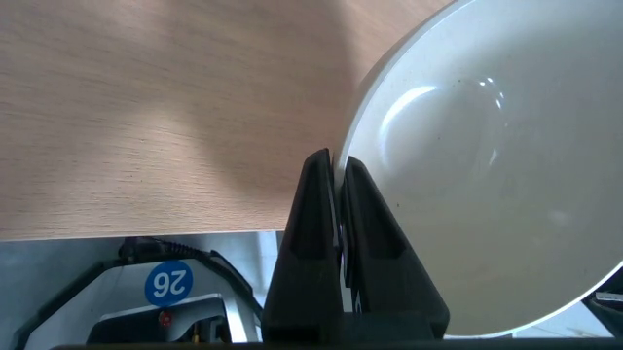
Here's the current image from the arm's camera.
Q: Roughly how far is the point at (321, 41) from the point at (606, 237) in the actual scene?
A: ~0.178 metres
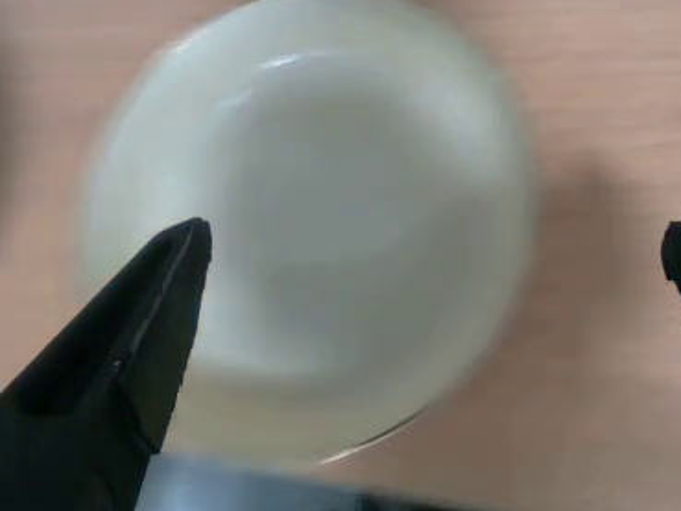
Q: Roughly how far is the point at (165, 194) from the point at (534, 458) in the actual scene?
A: ~0.158 metres
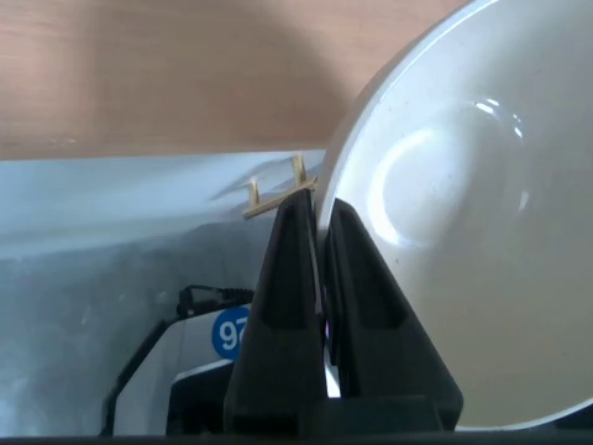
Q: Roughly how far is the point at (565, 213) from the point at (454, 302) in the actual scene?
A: ~0.056 metres
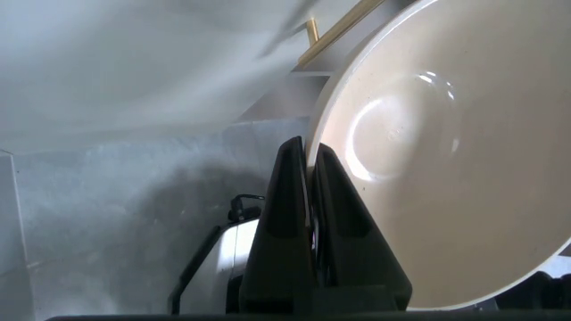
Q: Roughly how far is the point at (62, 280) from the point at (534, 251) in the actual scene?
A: ~0.739 metres
